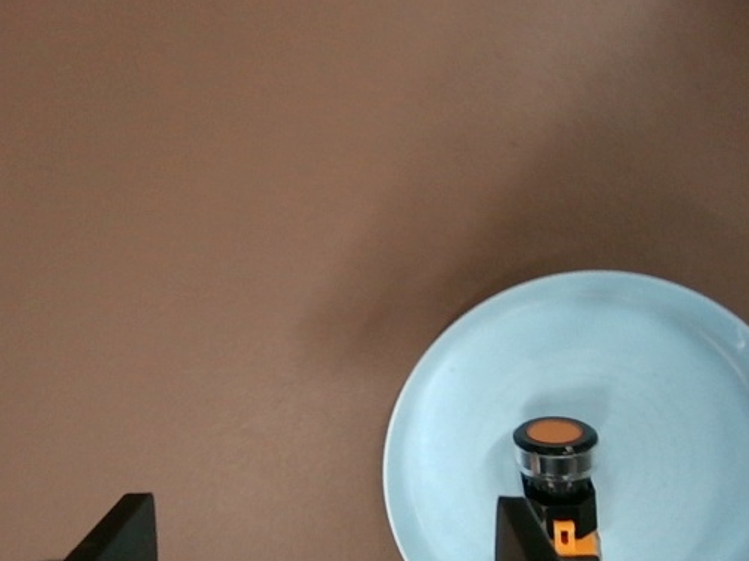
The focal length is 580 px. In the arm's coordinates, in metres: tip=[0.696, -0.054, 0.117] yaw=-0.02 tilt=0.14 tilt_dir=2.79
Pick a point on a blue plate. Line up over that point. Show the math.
Blue plate: at (707, 455)
Spot straight below the gripper: (374, 425)
Error right in the picture ≈ 0.151 m
Error up in the picture ≈ -0.012 m
Picture right, in the arm's axes = (cos(yaw), sin(yaw)) = (cos(-0.02), sin(-0.02)) = (1.000, -0.020)
Picture up, in the arm's axes = (-sin(yaw), cos(yaw)) = (0.020, 1.000)
Move = error right × picture right + error up × picture up = 0.151 × (1.000, -0.020) + (-0.012) × (0.020, 1.000) = (0.151, -0.015) m
Goal = tip + move = (0.696, -0.054) + (0.151, -0.015) = (0.847, -0.069) m
Length of the move = √(0.151² + (-0.015)²) = 0.152 m
Lined up before moving (within 0.02 m)? 0.152 ≥ 0.02, so no
